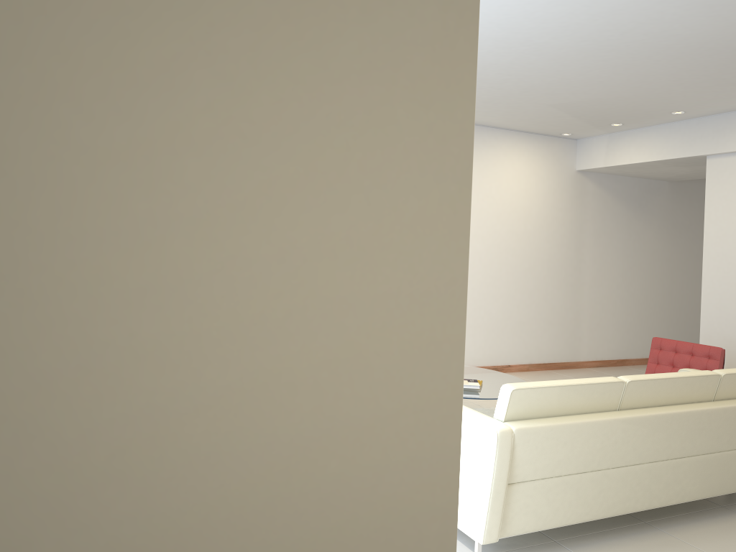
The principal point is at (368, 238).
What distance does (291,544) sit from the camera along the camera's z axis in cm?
95

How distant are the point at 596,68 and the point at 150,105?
530cm

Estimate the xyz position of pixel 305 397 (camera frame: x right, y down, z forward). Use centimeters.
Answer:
(-9, 24, 96)

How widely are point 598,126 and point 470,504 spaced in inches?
235

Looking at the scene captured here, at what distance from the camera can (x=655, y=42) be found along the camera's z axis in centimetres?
476

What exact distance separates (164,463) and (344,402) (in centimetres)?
27

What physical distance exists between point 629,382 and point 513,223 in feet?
16.6

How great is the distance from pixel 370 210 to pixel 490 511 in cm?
252

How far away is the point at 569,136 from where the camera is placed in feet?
28.4

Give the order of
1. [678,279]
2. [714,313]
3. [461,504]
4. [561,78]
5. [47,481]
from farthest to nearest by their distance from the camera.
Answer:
1. [678,279]
2. [714,313]
3. [561,78]
4. [461,504]
5. [47,481]

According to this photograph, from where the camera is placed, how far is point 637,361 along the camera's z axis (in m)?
9.39

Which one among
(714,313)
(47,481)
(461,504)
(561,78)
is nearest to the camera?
(47,481)

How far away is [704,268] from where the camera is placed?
280 inches

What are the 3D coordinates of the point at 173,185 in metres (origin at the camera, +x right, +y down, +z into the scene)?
(-0.27, -0.07, 0.88)

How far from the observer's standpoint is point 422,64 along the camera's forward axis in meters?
1.05

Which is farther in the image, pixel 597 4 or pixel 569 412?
pixel 597 4

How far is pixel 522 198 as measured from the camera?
27.8 ft

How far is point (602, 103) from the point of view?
6707mm

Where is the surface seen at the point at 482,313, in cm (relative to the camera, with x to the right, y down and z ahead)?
(148, 96, 820)

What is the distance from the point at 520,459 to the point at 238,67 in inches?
107

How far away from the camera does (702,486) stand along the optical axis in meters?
3.78

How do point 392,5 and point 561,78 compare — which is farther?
point 561,78

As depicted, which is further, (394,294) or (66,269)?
(394,294)
